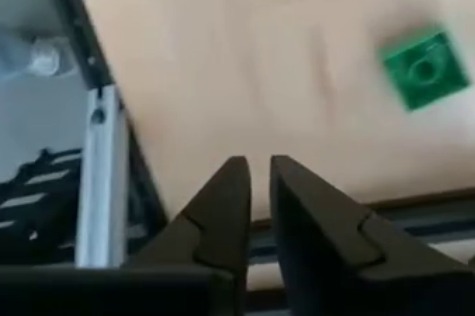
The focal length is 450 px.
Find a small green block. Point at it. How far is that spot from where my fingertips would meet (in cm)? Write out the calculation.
Where the fingertips would meet: at (255, 172), depth ~ 10.9 cm
Small green block: at (425, 69), depth ~ 21.5 cm
Forward = object depth - fingertip depth = 21.5 - 10.9 = 10.6 cm
Right of the fingertips ~ 9.1 cm
Down from the fingertips ~ -3.1 cm
Distance = sqrt(forward**2 + right**2 + down**2) = sqrt(10.6**2 + 9.1**2 + (-3.1)**2) = 14.3 cm
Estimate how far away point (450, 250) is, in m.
0.24
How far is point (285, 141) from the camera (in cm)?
25.8
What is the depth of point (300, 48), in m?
0.24
